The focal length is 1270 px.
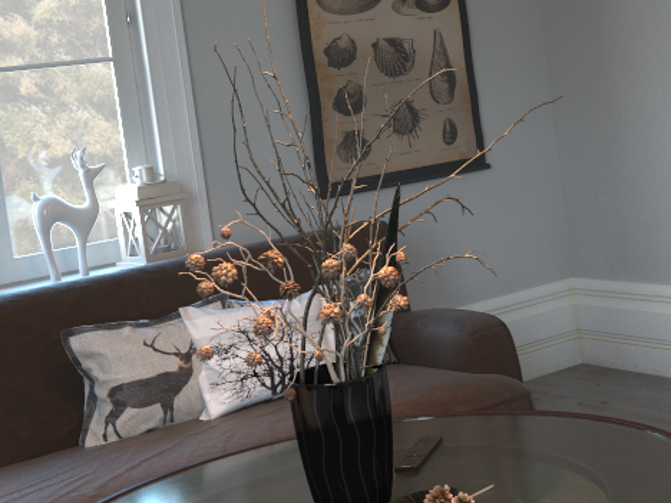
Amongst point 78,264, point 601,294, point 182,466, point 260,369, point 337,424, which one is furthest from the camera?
point 601,294

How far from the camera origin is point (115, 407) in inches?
136

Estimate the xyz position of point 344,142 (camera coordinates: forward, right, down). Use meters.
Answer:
(4.70, 0.03, -0.40)

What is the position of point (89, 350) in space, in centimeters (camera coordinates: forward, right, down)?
(344, -63, 25)

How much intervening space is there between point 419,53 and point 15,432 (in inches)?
84.1

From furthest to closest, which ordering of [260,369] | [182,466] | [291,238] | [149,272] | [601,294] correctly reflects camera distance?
[601,294] > [291,238] > [149,272] > [260,369] > [182,466]

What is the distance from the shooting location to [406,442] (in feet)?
9.19

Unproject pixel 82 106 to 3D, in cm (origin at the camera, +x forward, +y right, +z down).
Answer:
(429, -83, -48)

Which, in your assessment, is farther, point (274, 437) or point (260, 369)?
point (260, 369)

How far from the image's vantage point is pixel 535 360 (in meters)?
5.17

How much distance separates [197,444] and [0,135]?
144cm

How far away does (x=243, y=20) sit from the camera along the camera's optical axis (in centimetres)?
451

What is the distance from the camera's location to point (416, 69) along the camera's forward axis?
4832 millimetres

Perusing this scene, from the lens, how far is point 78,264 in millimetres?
4299

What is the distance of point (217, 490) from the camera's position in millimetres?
2677

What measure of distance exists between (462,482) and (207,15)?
2.43m

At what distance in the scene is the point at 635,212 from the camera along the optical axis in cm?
490

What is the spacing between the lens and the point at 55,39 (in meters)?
4.23

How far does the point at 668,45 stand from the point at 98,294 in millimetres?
2265

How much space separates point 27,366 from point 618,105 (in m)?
2.48

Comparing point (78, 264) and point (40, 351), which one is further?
point (78, 264)

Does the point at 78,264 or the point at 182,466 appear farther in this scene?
the point at 78,264

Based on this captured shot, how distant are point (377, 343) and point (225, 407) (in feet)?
4.03
